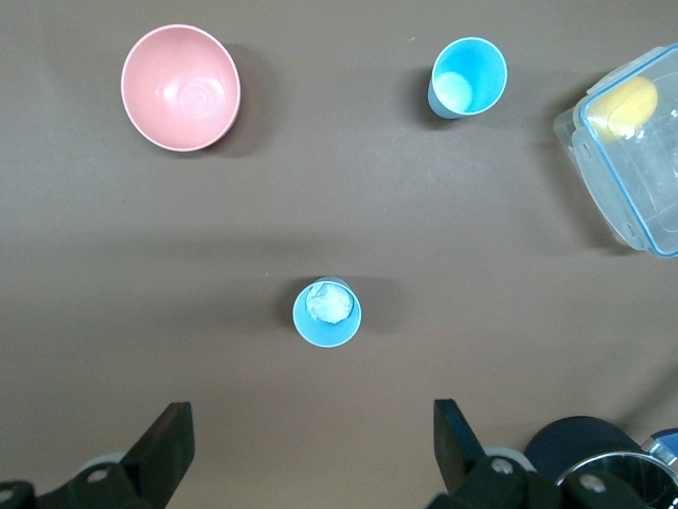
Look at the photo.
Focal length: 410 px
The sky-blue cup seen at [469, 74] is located 444mm from the end effector's fingertips.
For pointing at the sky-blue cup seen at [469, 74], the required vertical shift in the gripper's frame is up.
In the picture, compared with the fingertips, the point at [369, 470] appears lower.
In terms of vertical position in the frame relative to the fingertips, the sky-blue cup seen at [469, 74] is further up.
